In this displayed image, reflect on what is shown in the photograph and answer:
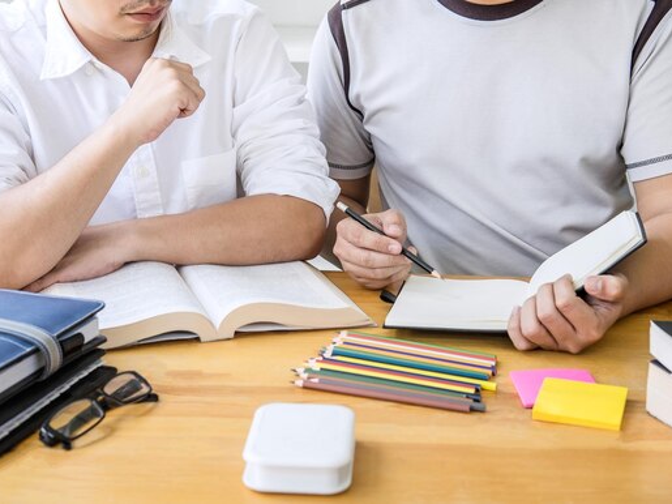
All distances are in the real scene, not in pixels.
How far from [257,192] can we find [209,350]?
0.42 metres

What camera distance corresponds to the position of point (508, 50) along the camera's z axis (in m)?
1.70

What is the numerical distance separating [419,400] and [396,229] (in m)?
0.40

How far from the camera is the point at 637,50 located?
5.42ft

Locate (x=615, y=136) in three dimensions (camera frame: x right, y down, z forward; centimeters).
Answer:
(47, -19, 169)

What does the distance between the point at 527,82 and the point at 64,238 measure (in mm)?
814

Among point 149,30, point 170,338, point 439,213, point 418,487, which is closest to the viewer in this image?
point 418,487

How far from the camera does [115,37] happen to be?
1.52 m

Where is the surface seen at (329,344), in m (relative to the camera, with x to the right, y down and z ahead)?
(-0.01, 0.11, 1.24)

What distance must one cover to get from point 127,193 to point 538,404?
841 mm

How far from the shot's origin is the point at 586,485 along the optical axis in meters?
0.93

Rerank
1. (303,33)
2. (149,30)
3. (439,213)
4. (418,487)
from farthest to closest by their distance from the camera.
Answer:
(303,33) > (439,213) > (149,30) > (418,487)

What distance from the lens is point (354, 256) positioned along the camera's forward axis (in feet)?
4.70

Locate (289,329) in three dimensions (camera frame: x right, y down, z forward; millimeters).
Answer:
(-60, 100, 1279)

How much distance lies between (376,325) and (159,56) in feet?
2.01

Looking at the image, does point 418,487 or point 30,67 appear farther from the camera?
point 30,67

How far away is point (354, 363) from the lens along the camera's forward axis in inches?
45.3

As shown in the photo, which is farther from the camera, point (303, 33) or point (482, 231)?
point (303, 33)

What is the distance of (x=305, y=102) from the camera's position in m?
1.68

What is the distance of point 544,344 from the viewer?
1.23 meters

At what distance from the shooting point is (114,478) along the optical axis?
36.4 inches

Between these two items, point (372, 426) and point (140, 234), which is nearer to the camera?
point (372, 426)

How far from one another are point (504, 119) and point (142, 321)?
31.2 inches
